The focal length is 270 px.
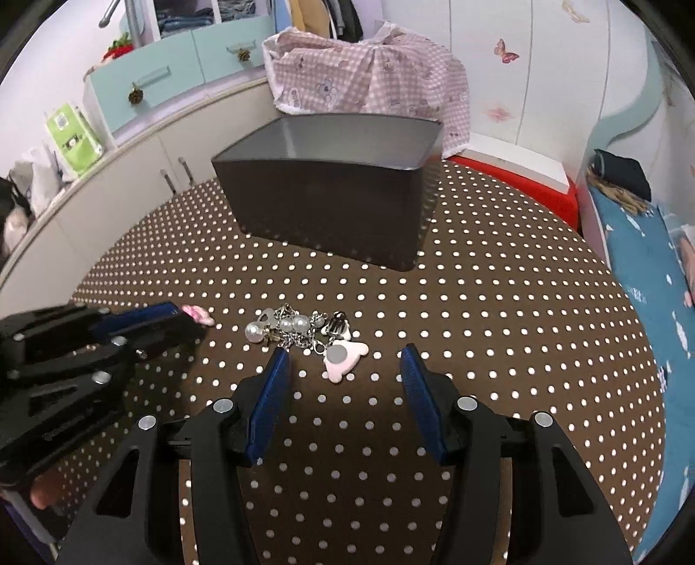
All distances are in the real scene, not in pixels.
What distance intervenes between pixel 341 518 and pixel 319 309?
0.363ft

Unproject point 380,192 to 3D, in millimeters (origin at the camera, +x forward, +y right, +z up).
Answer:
(127, 19, 48)

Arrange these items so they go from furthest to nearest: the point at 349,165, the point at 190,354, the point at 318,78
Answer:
1. the point at 318,78
2. the point at 190,354
3. the point at 349,165

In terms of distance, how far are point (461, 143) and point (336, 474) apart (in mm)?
1266

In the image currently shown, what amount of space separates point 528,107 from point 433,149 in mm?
1376

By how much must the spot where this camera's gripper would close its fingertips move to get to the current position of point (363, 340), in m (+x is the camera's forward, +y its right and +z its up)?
(0.008, 0.010, 0.011)

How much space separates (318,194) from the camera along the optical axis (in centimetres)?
14.4

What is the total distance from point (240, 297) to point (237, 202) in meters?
0.072

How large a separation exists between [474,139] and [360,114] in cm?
121.2

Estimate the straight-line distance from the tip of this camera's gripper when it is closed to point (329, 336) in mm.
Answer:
18

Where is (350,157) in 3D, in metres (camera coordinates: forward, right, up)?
(0.123, 0.004, 0.066)

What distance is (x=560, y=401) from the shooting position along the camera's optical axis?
97 millimetres

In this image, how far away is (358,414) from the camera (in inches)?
4.46

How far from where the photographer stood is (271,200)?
6.43 inches

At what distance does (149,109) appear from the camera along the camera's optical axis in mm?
540

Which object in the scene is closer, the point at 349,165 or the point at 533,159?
the point at 349,165

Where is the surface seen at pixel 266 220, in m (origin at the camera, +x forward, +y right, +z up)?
(0.183, -0.054, 0.050)

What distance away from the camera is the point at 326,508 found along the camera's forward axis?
0.087 m

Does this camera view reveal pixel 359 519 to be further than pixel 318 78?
No

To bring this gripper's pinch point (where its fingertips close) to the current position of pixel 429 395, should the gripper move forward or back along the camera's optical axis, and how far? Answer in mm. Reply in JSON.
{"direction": "back", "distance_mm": 47}

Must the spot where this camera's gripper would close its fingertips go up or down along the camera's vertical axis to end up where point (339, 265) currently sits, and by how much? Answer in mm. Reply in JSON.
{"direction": "up", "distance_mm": 52}

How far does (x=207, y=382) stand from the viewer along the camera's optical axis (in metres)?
0.130

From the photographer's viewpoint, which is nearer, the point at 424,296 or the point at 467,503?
the point at 467,503

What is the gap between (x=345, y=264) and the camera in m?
0.173

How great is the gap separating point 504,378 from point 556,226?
158 mm

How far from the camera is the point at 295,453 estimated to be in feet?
0.341

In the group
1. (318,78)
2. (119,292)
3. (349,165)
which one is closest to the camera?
(349,165)
